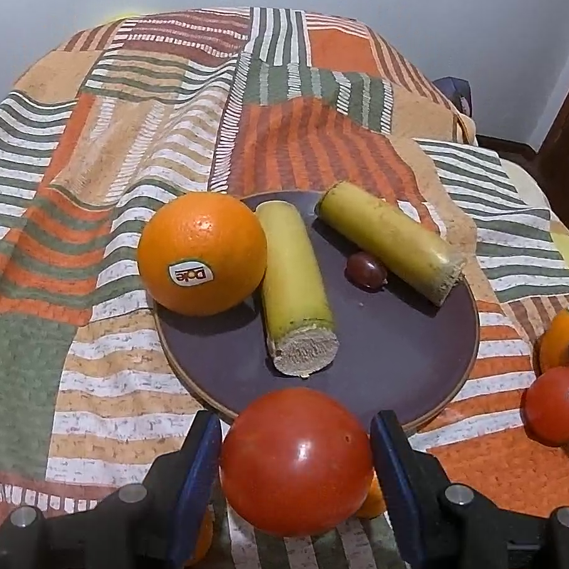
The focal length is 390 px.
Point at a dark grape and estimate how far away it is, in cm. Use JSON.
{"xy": [365, 269], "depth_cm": 23.7}
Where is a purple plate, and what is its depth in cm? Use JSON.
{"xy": [413, 356], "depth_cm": 21.4}
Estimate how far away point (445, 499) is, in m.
0.073
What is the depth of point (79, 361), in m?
0.187
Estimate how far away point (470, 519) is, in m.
0.065
